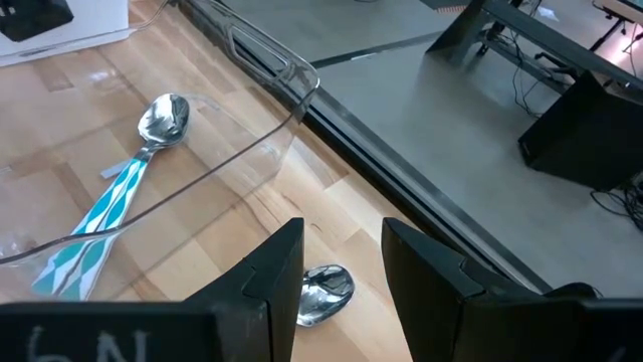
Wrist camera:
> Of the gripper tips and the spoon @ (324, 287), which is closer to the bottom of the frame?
The spoon @ (324, 287).
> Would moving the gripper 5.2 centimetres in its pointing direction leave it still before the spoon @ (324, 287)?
Yes.
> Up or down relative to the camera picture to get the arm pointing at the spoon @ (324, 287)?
Down.
